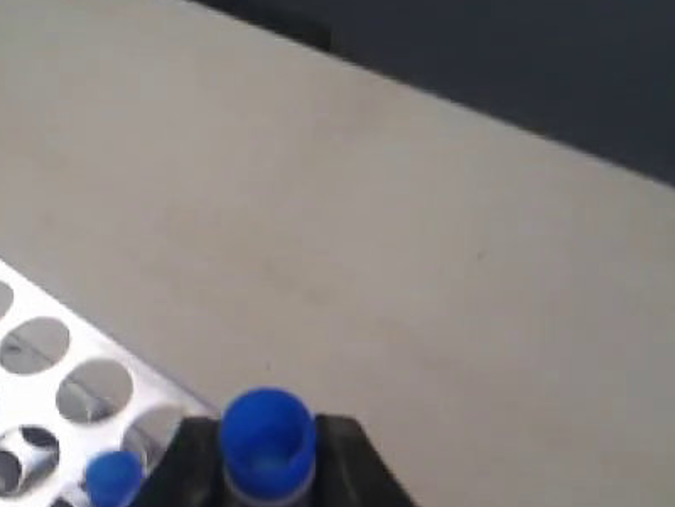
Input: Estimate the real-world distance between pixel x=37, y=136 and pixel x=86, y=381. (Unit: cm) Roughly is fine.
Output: 22 centimetres.
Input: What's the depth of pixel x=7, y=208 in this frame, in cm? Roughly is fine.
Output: 40 centimetres.
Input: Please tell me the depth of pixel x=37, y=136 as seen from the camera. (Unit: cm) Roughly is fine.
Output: 45 centimetres.
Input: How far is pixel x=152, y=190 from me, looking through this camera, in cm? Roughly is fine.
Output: 42 centimetres.
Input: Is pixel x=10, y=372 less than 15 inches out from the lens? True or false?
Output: True.
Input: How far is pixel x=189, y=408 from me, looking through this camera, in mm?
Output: 220 millimetres.
